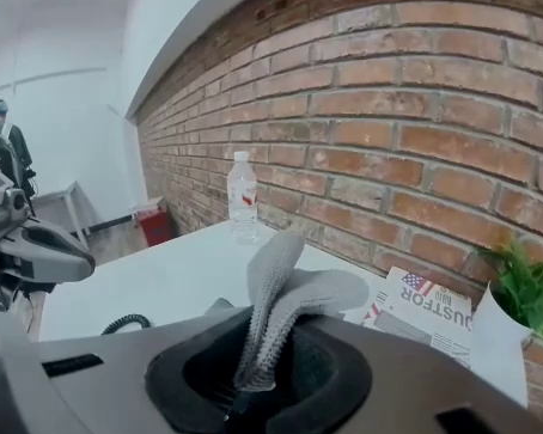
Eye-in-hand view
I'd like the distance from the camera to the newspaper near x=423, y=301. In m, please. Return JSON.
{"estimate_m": 0.231}

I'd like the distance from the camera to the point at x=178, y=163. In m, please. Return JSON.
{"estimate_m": 0.976}

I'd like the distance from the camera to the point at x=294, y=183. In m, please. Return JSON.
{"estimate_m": 0.444}

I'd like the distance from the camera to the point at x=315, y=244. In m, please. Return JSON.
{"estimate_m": 0.449}

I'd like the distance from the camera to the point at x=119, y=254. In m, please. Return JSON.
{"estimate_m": 1.522}

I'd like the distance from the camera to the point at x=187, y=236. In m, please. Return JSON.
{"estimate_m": 0.485}

